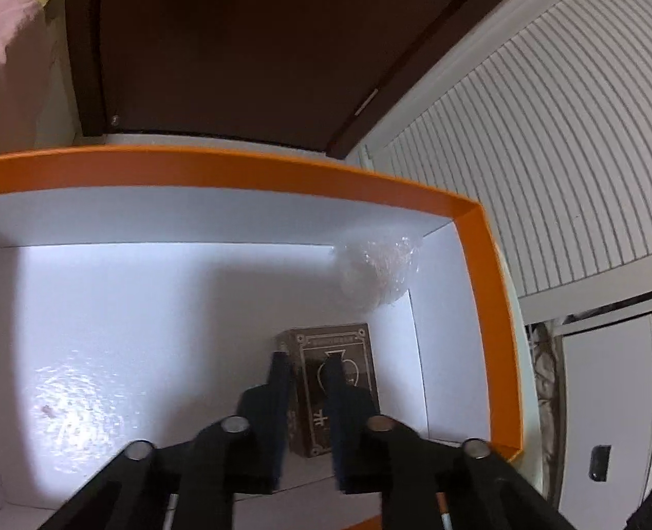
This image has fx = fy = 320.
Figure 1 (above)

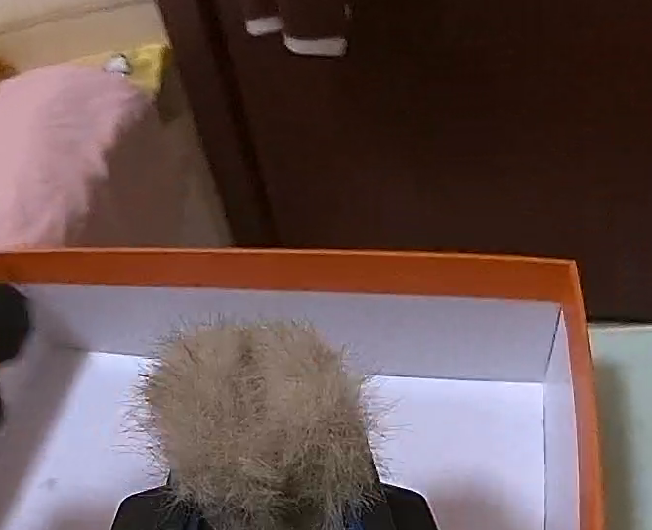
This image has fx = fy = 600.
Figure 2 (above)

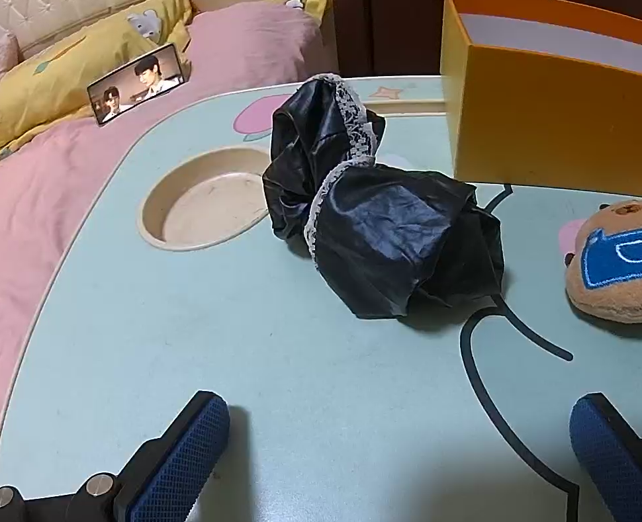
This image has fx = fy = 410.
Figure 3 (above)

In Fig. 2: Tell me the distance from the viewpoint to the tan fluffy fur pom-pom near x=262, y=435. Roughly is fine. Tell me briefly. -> About 9 cm.
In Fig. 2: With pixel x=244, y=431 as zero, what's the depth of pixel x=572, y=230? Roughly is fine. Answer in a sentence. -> Depth difference is 75 cm.
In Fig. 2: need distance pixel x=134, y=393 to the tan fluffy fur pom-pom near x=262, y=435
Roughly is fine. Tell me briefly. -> About 18 cm.
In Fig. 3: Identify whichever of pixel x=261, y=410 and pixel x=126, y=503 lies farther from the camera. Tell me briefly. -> Probably pixel x=261, y=410.
